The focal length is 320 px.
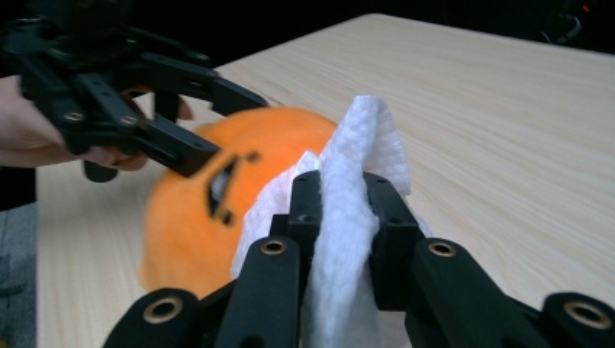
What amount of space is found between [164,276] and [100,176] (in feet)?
0.51

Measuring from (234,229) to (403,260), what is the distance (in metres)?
0.06

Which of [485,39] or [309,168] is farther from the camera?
[485,39]

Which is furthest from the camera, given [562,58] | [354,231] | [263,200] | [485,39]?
[485,39]

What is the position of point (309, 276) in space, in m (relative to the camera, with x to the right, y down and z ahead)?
(0.001, 0.023, 0.071)

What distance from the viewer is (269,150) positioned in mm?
131

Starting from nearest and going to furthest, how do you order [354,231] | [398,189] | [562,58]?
1. [354,231]
2. [398,189]
3. [562,58]

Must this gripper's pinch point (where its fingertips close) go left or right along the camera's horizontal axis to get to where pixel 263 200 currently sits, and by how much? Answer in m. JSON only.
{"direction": "left", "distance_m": 0.023}

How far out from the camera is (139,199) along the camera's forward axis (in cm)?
27.9

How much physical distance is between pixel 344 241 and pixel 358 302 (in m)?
0.01

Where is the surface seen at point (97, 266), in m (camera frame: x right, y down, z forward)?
(-0.152, 0.067, 0.227)

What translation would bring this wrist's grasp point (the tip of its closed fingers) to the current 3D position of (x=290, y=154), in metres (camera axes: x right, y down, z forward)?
(-0.015, -0.014, 0.013)

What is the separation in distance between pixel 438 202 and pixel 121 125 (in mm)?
208

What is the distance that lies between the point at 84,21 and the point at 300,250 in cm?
19.0

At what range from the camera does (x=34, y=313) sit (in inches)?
38.34

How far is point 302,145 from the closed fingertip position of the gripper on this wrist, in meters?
0.03

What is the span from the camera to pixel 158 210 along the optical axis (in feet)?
0.46

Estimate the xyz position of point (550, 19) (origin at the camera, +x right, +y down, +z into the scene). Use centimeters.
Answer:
(106.2, -67.4, 136.6)

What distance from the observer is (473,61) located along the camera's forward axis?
40.4cm

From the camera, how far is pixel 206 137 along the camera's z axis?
17.2cm

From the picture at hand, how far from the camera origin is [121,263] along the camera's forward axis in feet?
0.74

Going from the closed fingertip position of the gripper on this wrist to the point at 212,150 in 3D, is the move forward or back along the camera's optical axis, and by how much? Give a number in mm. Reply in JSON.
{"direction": "forward", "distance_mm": 33}

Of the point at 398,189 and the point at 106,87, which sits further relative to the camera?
the point at 106,87

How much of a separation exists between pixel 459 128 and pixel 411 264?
26.5 centimetres

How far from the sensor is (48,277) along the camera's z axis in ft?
0.74

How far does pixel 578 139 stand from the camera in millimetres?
264
